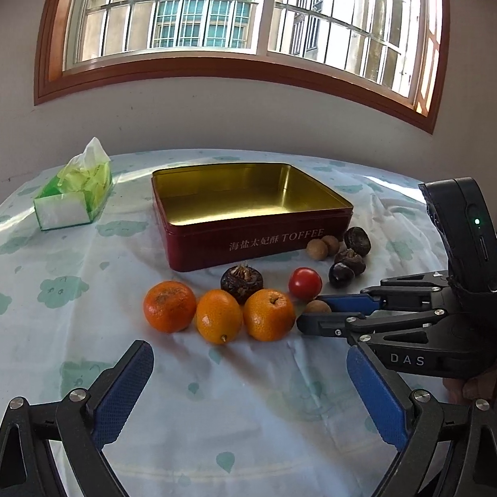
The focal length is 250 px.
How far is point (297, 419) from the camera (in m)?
0.14
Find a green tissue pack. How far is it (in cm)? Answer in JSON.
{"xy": [73, 199], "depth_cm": 26.1}
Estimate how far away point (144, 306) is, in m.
0.17
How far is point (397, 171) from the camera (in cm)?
86.0
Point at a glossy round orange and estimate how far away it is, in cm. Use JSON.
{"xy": [169, 304], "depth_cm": 17.2}
